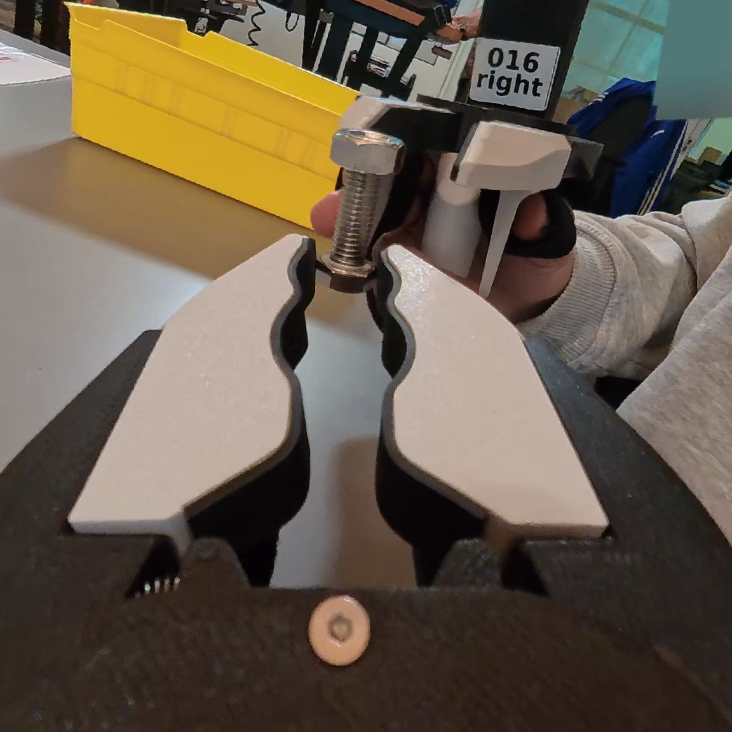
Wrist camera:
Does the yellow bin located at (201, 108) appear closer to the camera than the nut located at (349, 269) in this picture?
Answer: No
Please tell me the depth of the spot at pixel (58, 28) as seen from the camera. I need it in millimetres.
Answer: Depth: 2700 millimetres.
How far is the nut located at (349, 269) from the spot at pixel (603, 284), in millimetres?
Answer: Around 256 millimetres, point to point.
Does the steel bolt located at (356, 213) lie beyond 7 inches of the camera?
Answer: No
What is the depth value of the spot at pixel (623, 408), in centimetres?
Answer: Its depth is about 29.5 centimetres.
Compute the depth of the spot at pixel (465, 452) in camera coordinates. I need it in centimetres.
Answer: It's about 7.6 centimetres away.
